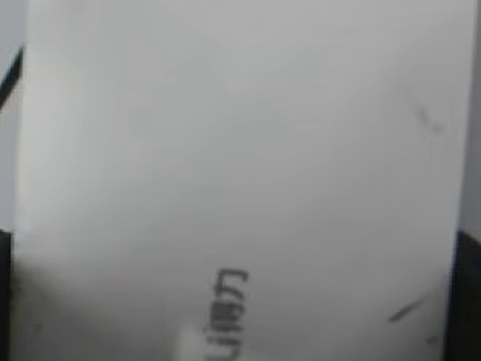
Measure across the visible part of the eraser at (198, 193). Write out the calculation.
Actual span ≈ 6.0 cm
Opposite edges: (18, 189), (460, 199)
Span in pixels = √((460 − 18)² + (199 − 189)²) = 442 px
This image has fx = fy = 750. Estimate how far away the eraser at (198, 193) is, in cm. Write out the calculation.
Depth = focal length × actual span ÷ span in pixels = 750 × 6.0 ÷ 442 = 10.2 cm
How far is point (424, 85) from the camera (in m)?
0.101
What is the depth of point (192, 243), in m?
0.103
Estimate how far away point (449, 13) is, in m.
0.101
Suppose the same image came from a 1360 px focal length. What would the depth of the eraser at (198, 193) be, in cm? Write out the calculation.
Depth = focal length × actual span ÷ span in pixels = 1360 × 6.0 ÷ 442 = 18.5 cm
